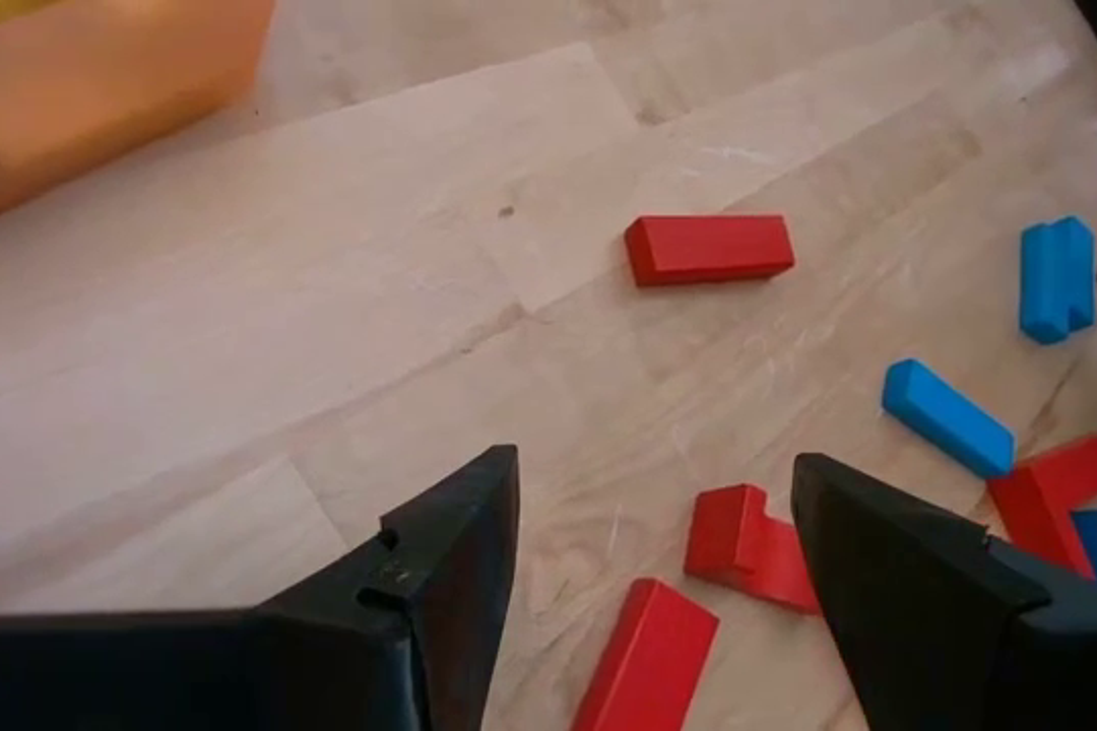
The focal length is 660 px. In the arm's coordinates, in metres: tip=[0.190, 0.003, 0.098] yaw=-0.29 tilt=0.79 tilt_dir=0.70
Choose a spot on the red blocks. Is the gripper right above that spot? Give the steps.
Red blocks: at (707, 248)
Going straight down, the gripper lands at: (456, 526)
Error right in the picture: about 0.093 m
Error up in the picture: about 0.112 m
Picture right, in the arm's axes = (cos(yaw), sin(yaw)) = (cos(-0.29), sin(-0.29)) = (0.958, -0.286)
Picture up, in the arm's axes = (-sin(yaw), cos(yaw)) = (0.286, 0.958)
Move = error right * picture right + error up * picture up = 0.093 * (0.958, -0.286) + 0.112 * (0.286, 0.958) = (0.121, 0.081) m
New position = tip + move = (0.190, 0.003) + (0.121, 0.081) = (0.311, 0.084) m
Length of the move = sqrt(0.121^2 + 0.081^2) = 0.146 m
Lined up (within 0.02 m)? 0.146 >= 0.02, so no
